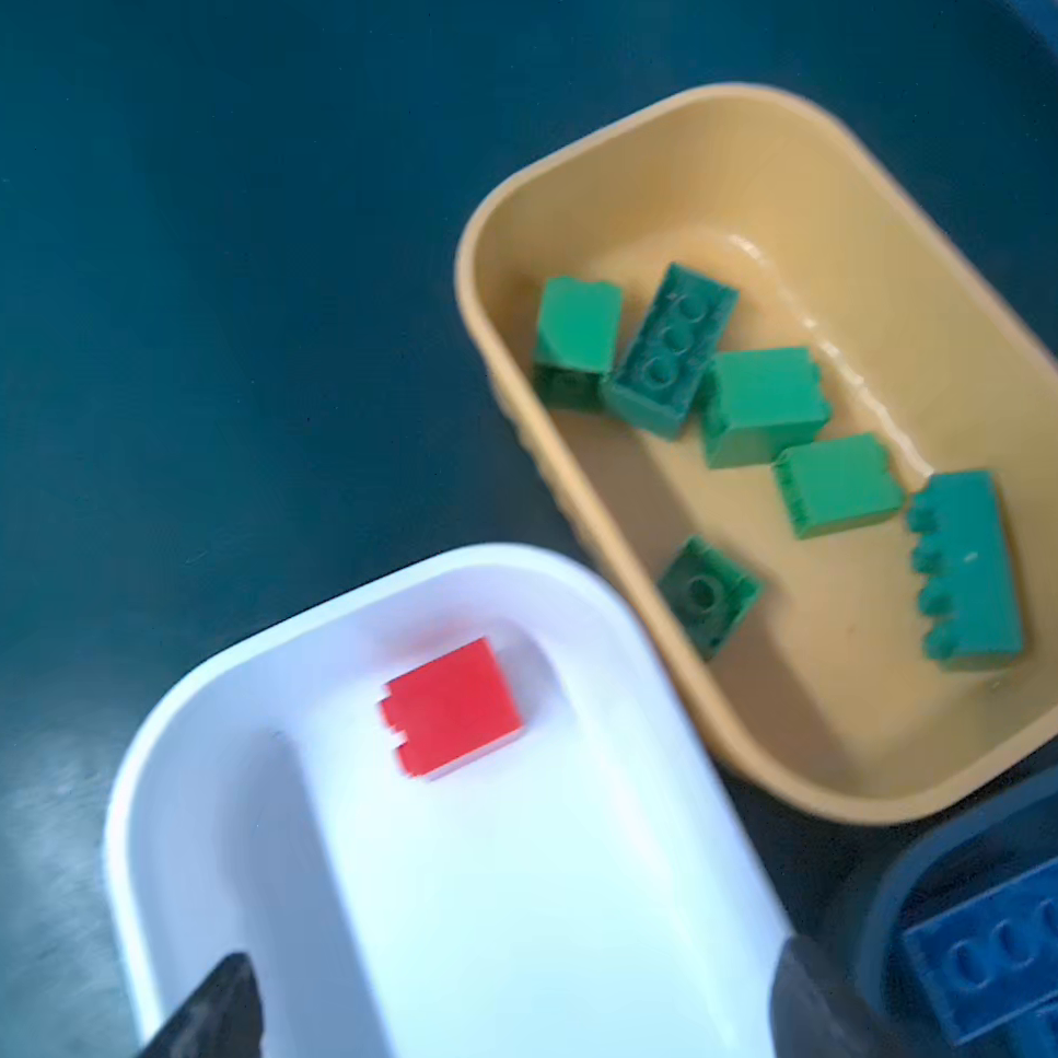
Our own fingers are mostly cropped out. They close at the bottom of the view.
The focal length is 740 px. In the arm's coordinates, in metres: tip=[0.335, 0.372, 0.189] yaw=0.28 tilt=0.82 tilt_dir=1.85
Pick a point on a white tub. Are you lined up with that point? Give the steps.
White tub: at (130, 872)
Where the gripper would land if it went straight down: (490, 902)
Offset right in the image ~ -0.098 m
Offset up in the image ~ 0.010 m
Image right, in the arm's axes = (cos(yaw), sin(yaw)) = (cos(0.28), sin(0.28)) = (0.961, 0.276)
Image up, in the arm's axes = (-sin(yaw), cos(yaw)) = (-0.276, 0.961)
Move = offset right * image right + offset up * image up = -0.098 * (0.961, 0.276) + 0.010 * (-0.276, 0.961) = (-0.097, -0.017) m
Goal = tip + move = (0.335, 0.372) + (-0.097, -0.017) = (0.238, 0.355) m
Distance to move = sqrt((-0.097)**2 + (-0.017)**2) = 0.098 m
Lined up (within 0.02 m)? 0.098 >= 0.02, so no
